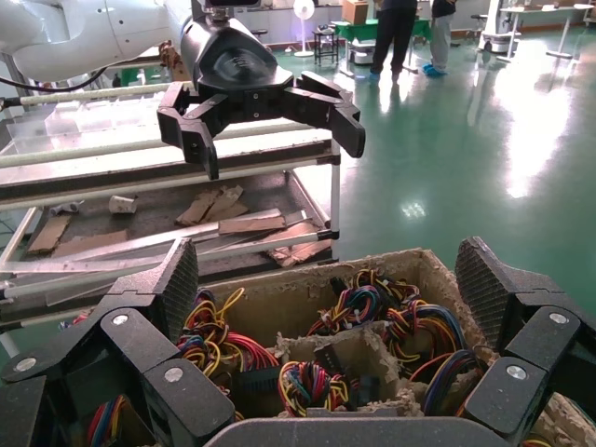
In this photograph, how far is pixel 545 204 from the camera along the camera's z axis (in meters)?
2.293

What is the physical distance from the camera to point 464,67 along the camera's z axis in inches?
192.37

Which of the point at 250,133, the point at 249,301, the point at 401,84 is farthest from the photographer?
the point at 401,84

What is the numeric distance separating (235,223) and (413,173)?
1626 mm

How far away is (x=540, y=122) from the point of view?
3.342 metres

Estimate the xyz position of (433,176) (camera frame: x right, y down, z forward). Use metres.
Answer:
(0.872, -0.302, 2.617)

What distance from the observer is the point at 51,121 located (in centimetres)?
125.6

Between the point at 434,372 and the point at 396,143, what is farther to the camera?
the point at 396,143

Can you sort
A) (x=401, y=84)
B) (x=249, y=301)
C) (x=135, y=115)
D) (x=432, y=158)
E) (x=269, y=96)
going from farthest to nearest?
1. (x=401, y=84)
2. (x=432, y=158)
3. (x=135, y=115)
4. (x=249, y=301)
5. (x=269, y=96)

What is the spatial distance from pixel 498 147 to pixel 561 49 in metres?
3.332

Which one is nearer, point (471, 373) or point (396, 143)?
point (471, 373)

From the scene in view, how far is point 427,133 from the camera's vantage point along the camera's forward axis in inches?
126.84

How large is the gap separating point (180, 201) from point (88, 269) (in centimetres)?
46.1

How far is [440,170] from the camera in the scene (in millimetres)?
2680

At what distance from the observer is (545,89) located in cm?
407.3

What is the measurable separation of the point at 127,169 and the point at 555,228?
2080 mm

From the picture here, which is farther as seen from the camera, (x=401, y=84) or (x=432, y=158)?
(x=401, y=84)

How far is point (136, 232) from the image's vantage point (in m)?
1.401

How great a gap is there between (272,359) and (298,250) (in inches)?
34.60

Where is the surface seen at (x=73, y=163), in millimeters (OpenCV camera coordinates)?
(-583, -156, 1049)

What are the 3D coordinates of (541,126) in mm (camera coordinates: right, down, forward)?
(1965, -785, 3264)

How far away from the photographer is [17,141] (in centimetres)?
116.7

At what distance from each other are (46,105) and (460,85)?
13.239 feet
